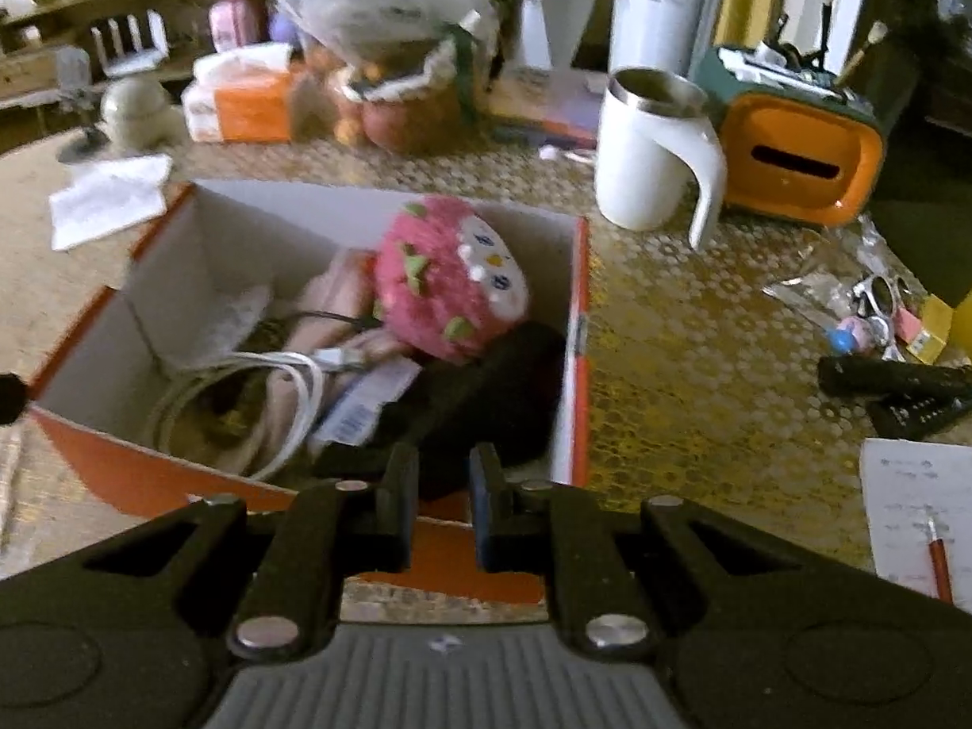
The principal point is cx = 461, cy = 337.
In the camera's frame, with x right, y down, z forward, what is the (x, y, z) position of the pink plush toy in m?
(0.003, -0.013, 0.296)
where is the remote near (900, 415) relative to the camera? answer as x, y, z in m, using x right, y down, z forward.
(0.343, 0.075, 0.344)
